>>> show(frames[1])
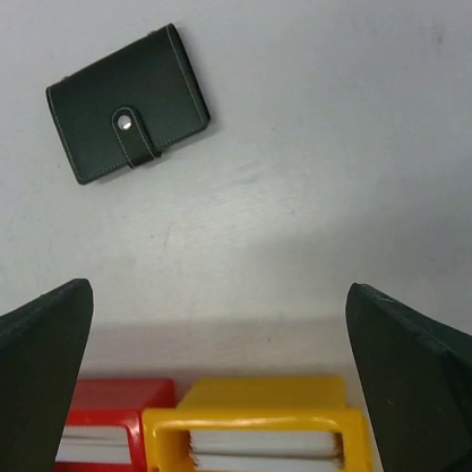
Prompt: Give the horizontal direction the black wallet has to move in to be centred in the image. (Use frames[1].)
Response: right

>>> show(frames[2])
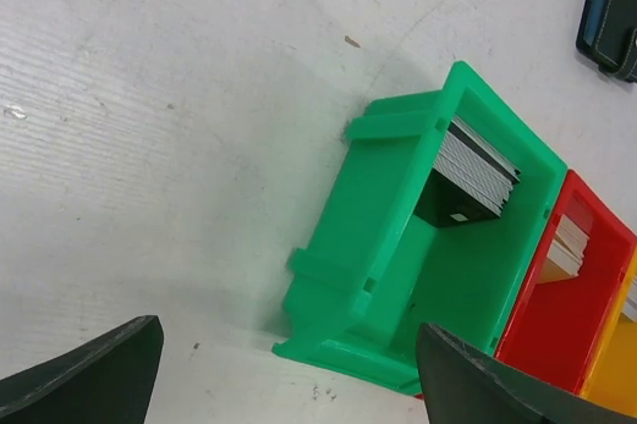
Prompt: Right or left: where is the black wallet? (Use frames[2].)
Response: right

